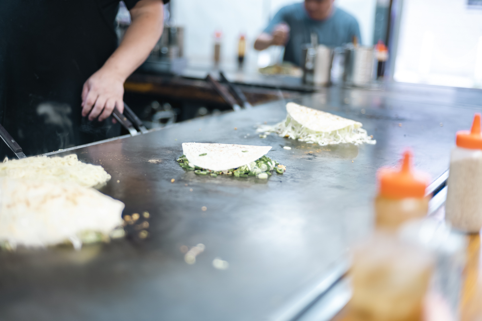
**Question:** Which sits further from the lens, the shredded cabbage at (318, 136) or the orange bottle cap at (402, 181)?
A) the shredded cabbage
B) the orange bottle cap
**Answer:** A

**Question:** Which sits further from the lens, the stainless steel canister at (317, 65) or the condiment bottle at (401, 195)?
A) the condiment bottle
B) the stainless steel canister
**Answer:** B

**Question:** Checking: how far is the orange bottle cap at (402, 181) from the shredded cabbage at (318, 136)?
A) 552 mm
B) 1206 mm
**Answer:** A

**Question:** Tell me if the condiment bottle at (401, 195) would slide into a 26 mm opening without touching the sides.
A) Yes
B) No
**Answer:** B

